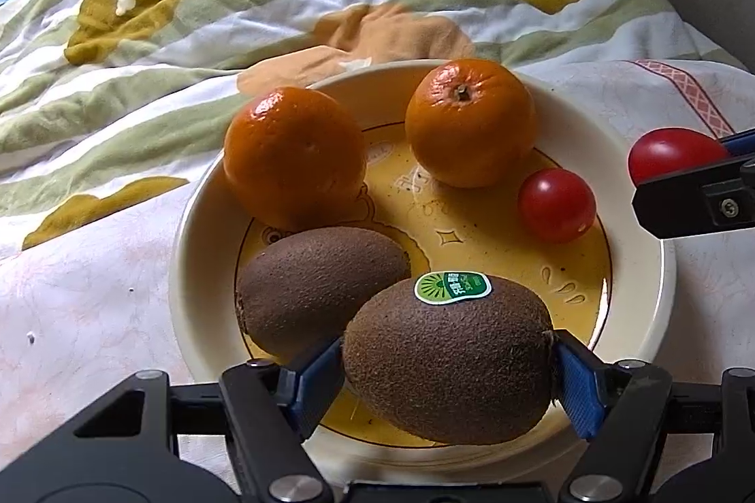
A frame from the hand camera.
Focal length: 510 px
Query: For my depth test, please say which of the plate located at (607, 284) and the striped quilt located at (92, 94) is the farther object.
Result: striped quilt
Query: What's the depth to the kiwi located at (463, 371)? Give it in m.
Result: 0.120
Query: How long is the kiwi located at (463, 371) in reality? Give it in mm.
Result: 55
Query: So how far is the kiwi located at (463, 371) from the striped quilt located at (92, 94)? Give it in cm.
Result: 71.2
